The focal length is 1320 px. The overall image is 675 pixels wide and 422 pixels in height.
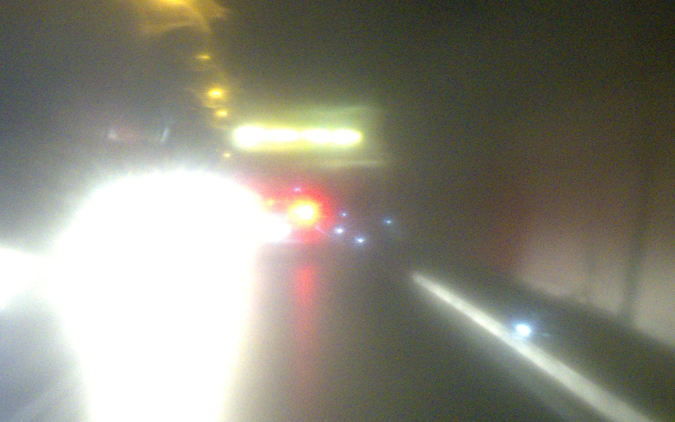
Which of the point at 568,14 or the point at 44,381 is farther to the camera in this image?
the point at 568,14

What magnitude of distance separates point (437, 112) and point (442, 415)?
68.5 meters

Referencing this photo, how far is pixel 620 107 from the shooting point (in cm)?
1450

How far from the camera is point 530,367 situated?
11304mm

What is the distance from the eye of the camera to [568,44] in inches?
665

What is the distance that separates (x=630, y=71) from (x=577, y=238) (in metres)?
3.14

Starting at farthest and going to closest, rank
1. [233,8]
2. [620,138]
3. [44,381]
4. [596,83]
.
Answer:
[233,8], [596,83], [620,138], [44,381]

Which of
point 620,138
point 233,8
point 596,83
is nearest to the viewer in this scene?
point 620,138

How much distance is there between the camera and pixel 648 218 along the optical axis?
44.5 feet

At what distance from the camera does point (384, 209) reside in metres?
77.1

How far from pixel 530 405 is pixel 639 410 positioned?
1432 mm

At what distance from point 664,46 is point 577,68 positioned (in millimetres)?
3931

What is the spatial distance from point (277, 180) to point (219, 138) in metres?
4.16

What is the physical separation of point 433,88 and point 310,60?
24.1 feet

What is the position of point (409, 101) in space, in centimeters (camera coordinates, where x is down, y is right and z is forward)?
(-633, 419, 7698)

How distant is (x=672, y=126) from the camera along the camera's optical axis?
41.8 feet

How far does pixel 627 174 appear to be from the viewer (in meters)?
14.4

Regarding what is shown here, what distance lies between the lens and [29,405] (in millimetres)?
8868

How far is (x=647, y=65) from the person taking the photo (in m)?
13.6

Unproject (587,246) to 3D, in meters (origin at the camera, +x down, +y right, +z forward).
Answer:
(0.43, 3.06, 16.20)

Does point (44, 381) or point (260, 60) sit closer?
point (44, 381)

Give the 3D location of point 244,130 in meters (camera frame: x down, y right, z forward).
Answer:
(-4.62, -5.41, 76.69)

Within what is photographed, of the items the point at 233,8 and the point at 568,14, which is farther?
the point at 233,8
